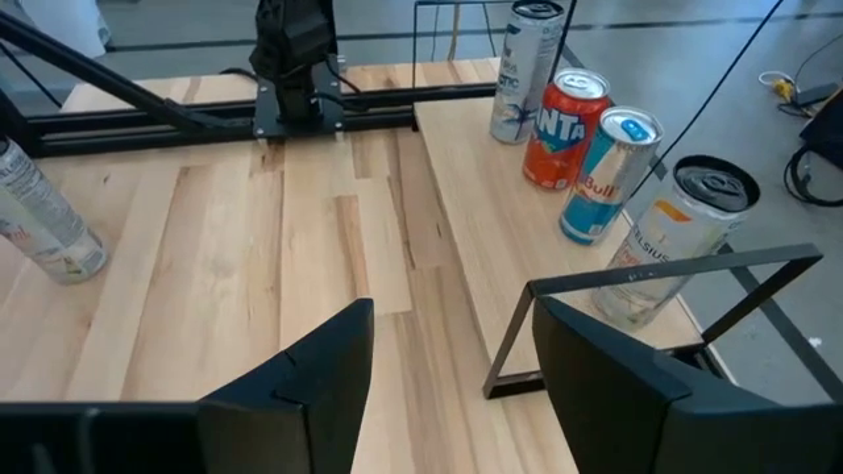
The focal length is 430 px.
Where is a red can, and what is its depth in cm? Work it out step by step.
Location: (574, 103)
Edges: (538, 183), (589, 71)
Size in the image = √((589 − 538)² + (183 − 71)²) = 123 px
Physical size ≈ 12.5 cm
Depth = focal length × physical size ÷ size in the image = 430 × 12.5 ÷ 123 = 43.7 cm
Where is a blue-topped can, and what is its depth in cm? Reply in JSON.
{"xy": [627, 137], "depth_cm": 34.9}
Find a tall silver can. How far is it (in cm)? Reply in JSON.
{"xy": [42, 225], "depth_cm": 39.0}
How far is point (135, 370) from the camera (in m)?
0.394
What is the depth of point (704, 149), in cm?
202.1
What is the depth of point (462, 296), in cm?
45.7
